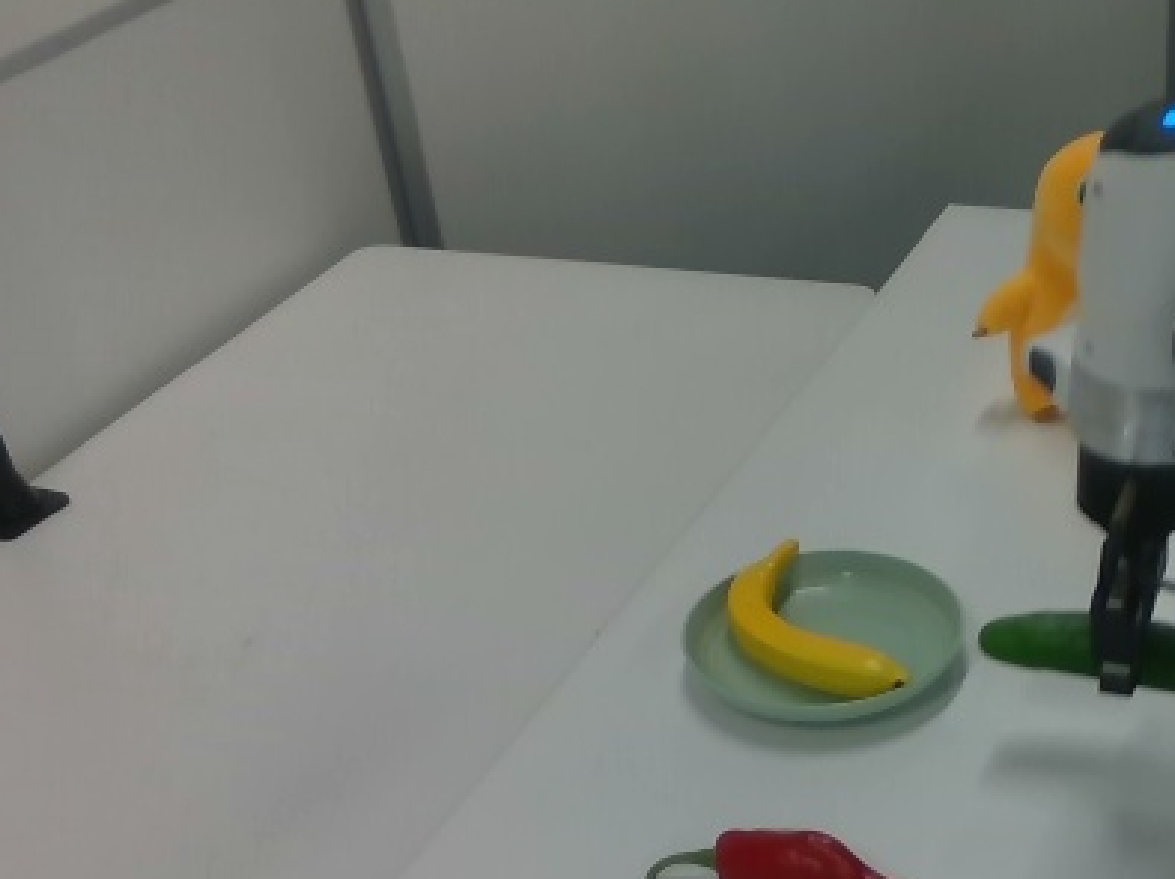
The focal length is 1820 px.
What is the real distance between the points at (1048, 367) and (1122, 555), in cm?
11.5
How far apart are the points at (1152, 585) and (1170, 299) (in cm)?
19.8
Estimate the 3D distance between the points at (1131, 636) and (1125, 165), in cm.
27.3
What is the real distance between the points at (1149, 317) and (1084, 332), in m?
0.051
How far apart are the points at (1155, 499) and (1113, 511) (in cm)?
2.5
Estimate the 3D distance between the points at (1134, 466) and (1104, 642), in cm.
10.3
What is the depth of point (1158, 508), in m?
1.016
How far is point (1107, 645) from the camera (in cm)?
107.2
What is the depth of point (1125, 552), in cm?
103.7
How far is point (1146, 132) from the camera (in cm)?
89.8
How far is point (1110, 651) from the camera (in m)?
1.070
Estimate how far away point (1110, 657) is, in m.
1.070
